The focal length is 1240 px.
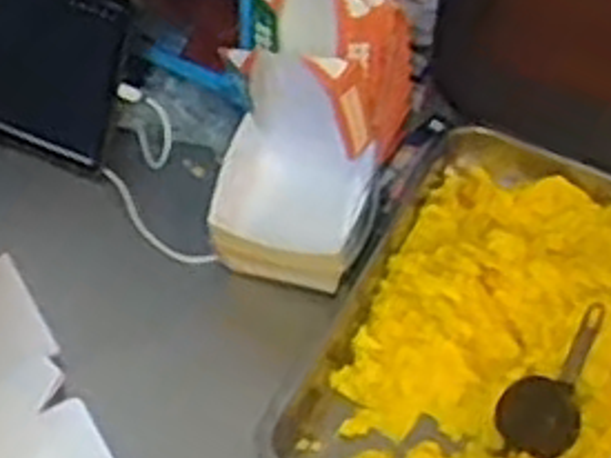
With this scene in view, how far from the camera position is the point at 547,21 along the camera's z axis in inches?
46.48

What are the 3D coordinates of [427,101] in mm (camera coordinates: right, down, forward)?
(114, -119, 1152)

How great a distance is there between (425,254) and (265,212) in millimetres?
138

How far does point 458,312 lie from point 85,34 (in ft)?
1.283

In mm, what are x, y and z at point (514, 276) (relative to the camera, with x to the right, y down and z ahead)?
(166, 37, 995)

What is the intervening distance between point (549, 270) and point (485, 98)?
326 millimetres

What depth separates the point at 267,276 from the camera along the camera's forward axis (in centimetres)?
100.2

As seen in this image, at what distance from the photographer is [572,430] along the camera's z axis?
2.936 feet

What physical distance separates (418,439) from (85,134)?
39.6 centimetres

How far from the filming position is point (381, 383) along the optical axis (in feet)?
3.123

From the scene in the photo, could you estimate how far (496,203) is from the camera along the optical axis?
1072 mm

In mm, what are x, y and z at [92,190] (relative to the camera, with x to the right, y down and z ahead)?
(-185, -34, 1076)

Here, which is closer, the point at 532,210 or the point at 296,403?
the point at 296,403

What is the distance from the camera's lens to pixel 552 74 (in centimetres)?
123.3

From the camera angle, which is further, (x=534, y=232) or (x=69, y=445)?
(x=534, y=232)

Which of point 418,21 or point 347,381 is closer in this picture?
point 347,381

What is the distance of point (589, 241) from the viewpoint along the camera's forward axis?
1.031 metres

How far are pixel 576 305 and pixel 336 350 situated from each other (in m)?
0.189

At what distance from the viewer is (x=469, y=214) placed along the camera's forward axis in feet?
3.397

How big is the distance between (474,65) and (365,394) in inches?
16.78

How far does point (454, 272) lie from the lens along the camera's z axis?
3.222ft
